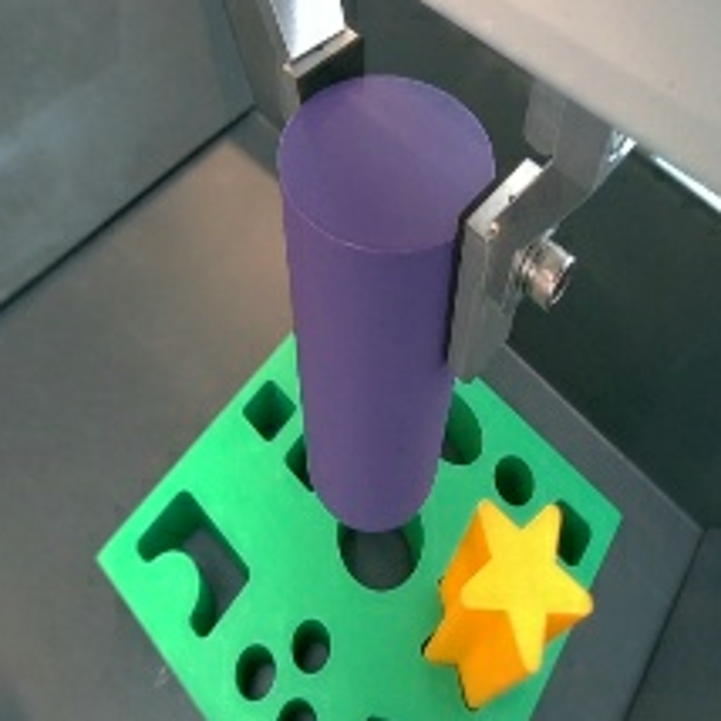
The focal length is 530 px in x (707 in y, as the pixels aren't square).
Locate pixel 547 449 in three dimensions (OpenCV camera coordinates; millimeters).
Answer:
(125, 45, 347)

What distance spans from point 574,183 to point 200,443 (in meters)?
0.283

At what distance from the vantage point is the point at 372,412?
0.484 feet

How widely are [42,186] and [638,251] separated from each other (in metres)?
0.463

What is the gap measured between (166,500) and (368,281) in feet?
0.816

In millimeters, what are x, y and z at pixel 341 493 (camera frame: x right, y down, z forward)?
(-6, 34, 176)

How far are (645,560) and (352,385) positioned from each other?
0.325 meters

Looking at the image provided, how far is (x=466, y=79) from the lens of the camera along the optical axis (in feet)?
1.244

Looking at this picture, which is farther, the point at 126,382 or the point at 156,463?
the point at 126,382

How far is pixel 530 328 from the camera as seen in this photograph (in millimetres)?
422

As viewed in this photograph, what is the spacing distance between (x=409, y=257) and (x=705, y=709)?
317 millimetres

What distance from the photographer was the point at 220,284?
0.452 meters

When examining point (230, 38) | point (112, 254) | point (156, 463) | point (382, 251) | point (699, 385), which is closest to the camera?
point (382, 251)

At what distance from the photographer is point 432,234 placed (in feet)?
0.383

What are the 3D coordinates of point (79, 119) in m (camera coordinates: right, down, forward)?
(-0.241, -0.155, 0.456)

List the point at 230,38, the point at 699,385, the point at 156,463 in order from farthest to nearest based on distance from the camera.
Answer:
the point at 230,38 → the point at 156,463 → the point at 699,385

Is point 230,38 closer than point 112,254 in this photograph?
No

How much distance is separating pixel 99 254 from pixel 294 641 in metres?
0.311

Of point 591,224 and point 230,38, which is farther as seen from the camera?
point 230,38

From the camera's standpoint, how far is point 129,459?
386 mm

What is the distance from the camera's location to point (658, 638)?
349 millimetres

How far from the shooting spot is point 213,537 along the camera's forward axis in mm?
362

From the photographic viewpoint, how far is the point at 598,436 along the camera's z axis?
408 millimetres
